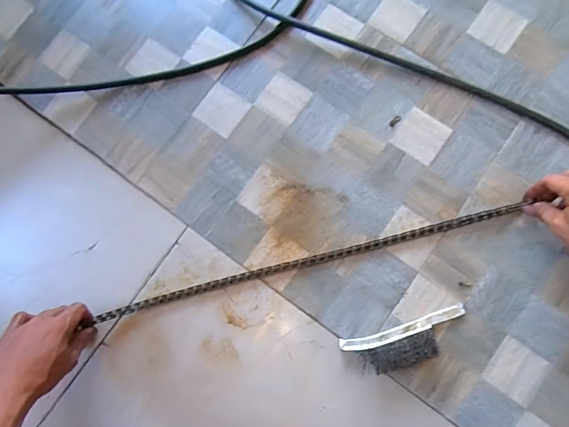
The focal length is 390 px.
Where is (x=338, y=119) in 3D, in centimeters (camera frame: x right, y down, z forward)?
(7.8, -13.6, 56.3)

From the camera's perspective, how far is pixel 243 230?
1.802ft

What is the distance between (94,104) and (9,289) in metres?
0.303

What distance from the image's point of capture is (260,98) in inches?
22.72

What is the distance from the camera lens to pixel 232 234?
54.9 centimetres

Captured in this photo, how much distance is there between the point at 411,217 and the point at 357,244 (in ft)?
0.272

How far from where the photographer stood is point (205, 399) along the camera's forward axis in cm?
52.0

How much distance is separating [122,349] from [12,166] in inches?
12.44

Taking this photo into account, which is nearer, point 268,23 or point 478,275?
point 478,275

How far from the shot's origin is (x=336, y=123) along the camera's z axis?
562mm

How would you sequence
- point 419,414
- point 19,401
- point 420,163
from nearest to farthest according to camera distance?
1. point 19,401
2. point 419,414
3. point 420,163

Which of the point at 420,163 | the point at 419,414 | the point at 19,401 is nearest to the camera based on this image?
the point at 19,401

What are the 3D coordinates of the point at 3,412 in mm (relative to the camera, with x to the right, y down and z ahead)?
(-279, 197, 384)

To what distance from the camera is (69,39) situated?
611 millimetres

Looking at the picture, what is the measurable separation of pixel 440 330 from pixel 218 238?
12.74 inches

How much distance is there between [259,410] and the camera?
0.515 m

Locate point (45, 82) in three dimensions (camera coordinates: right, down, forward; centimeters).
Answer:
(-37.1, -20.3, 60.3)

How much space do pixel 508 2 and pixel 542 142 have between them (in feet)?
0.712

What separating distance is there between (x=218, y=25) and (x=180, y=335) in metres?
0.462

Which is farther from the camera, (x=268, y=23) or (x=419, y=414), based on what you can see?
(x=268, y=23)

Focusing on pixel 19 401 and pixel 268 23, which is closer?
pixel 19 401

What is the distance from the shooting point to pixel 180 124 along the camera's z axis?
57.9 cm

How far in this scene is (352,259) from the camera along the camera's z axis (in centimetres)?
53.2
